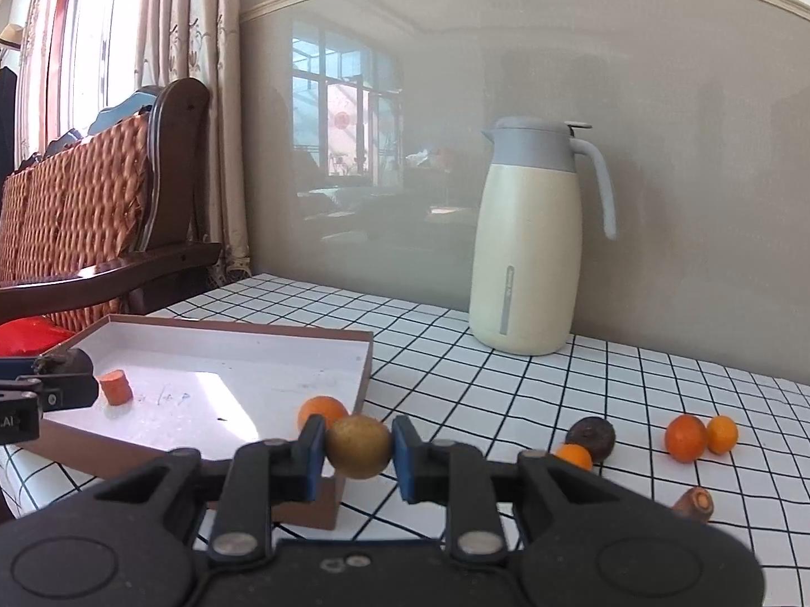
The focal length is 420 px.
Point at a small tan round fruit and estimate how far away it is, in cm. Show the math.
Pixel: (358, 441)
Edges: (358, 415), (358, 479)
Apparent span = 479 - 415 = 64 px
Real span ≈ 2.0 cm
Distance = focal length × real span / apparent span = 420 × 2.0 / 64 = 13.1 cm
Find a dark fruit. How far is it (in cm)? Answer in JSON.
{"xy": [594, 431], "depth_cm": 27.9}
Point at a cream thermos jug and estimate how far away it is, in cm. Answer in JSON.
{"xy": [526, 268], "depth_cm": 43.0}
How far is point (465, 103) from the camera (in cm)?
52.8
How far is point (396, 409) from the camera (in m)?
0.374
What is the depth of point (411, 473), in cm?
9.7
